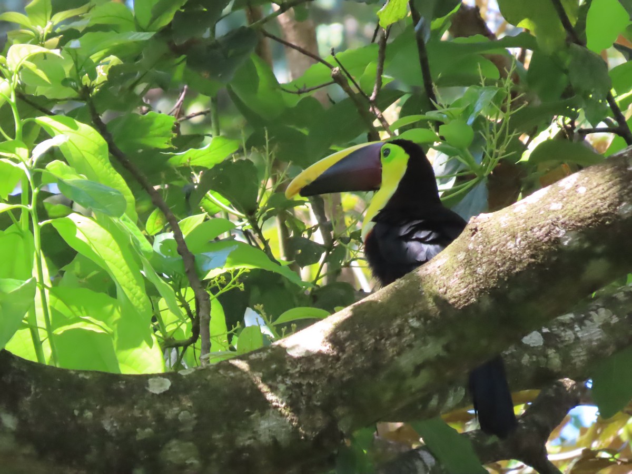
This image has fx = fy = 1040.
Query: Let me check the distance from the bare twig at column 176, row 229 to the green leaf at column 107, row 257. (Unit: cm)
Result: Approx. 20 cm.
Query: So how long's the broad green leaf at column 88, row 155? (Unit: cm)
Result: Approx. 16 cm.
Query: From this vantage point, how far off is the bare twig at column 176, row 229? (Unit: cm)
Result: Approx. 141 cm.
